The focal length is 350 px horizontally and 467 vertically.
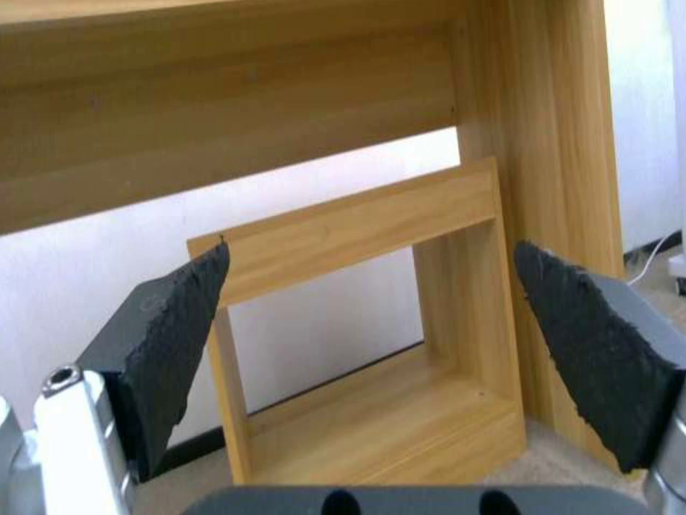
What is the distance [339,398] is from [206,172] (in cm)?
49.9

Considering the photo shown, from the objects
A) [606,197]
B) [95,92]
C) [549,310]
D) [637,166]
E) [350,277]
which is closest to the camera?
[549,310]

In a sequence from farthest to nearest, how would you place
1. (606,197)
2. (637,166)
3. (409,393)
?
(637,166)
(409,393)
(606,197)

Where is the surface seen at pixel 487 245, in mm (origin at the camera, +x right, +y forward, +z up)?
(273, 659, 17)

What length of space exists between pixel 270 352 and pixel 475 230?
648 mm

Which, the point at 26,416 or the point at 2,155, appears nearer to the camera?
the point at 2,155

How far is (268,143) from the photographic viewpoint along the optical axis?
73.8 cm

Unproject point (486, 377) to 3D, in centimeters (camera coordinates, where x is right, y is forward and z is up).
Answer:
(31.0, 75.1, -19.4)

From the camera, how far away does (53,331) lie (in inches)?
35.62

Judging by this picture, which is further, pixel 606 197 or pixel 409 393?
pixel 409 393

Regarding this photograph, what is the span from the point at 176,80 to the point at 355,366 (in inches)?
30.42

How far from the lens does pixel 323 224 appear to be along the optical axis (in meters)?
0.55

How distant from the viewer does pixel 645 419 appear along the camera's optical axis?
0.245ft

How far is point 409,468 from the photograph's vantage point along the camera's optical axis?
64.5 centimetres

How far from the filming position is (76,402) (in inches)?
2.62

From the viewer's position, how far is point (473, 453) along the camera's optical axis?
2.217 feet

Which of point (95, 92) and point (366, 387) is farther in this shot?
point (366, 387)

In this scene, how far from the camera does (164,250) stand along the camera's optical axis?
0.95m

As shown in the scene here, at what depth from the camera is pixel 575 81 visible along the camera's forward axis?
51.6 cm

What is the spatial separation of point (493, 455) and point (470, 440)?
0.193 feet

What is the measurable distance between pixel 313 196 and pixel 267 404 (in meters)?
0.49

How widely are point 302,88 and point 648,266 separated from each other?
4.479ft

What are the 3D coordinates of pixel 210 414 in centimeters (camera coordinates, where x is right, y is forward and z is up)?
(-38.9, 102.3, -34.5)
